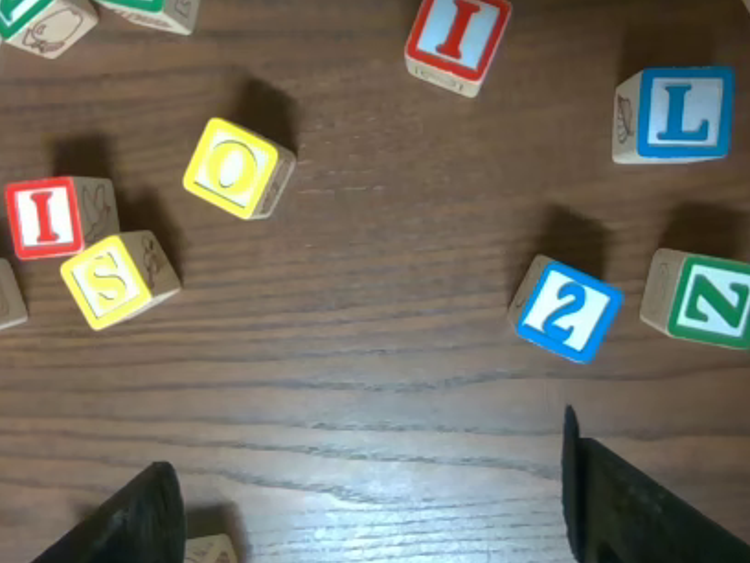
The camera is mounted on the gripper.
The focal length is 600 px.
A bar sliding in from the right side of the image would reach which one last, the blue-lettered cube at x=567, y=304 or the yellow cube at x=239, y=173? The yellow cube.
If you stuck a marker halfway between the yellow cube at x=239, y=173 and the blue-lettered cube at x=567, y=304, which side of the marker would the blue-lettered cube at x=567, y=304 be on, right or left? Right.
